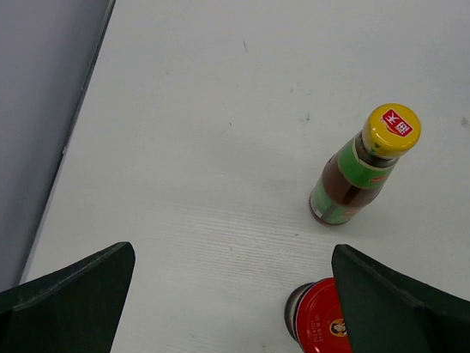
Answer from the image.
gripper aperture needed for the yellow cap? Reply in plain English. The yellow cap measures 1.3 inches across.
Can you measure the yellow cap at x=390, y=132 to the red-lidded jar at x=314, y=318? Reply in plain English. The red-lidded jar at x=314, y=318 lies at a distance from the yellow cap at x=390, y=132 of about 5.0 inches.
How far back from the lens is the red-lidded jar at x=314, y=318? Reply in plain English. The red-lidded jar at x=314, y=318 sits 8.9 inches from the camera.
